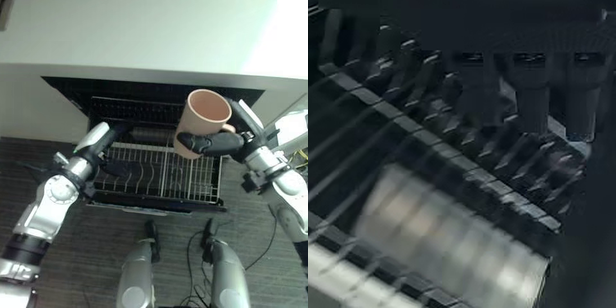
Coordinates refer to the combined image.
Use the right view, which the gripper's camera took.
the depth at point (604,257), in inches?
2.8 in
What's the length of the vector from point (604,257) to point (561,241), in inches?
0.6 in
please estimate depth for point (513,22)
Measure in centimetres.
6.8 cm
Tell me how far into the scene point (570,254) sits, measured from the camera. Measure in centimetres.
8.1 cm
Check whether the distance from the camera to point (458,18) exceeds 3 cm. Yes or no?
Yes
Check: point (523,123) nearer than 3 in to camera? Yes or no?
No
